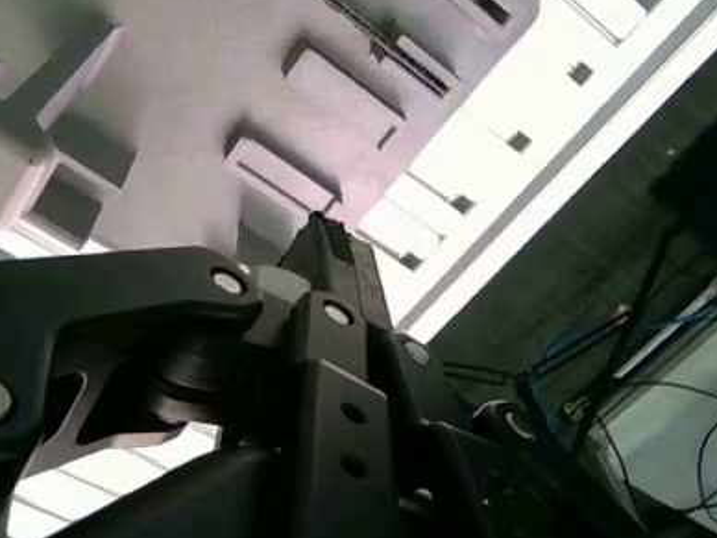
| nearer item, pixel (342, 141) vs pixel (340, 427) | Pixel (340, 427) |
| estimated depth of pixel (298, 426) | 90 mm |
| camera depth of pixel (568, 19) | 337 mm |
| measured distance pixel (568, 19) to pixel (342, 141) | 111 mm |
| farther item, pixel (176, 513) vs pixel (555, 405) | Pixel (555, 405) |
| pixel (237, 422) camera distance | 112 mm |
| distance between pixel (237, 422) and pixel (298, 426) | 25 mm |
